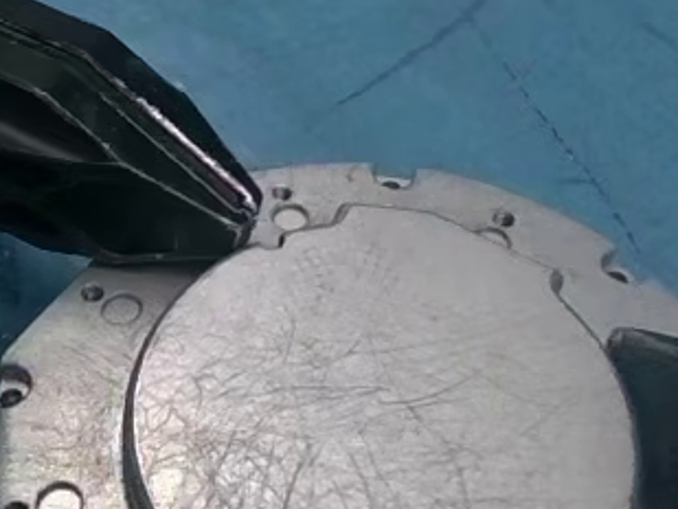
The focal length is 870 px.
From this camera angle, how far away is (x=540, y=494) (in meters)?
0.089

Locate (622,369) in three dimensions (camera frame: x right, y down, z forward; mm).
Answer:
(31, 13, 101)

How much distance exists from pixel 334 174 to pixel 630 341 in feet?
0.143

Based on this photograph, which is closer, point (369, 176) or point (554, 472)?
point (554, 472)

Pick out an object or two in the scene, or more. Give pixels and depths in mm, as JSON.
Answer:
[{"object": "lid", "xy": [389, 444], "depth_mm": 90}]

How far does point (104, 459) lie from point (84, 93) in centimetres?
4.6

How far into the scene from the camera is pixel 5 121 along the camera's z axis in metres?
0.103

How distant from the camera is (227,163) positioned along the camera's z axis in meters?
0.114

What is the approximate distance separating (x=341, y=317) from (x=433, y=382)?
0.013m

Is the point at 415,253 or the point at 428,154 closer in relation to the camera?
the point at 415,253

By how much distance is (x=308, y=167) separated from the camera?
0.392 feet

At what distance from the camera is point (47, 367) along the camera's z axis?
0.324 ft

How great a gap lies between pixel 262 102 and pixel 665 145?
86mm

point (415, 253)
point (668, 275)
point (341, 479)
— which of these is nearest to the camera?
point (341, 479)

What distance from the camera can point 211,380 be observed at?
0.093 metres

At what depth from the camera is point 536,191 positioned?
18.4cm

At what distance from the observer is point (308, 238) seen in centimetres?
10.8

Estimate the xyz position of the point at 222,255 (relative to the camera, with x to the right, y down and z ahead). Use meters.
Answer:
(-0.015, 0.000, 0.108)
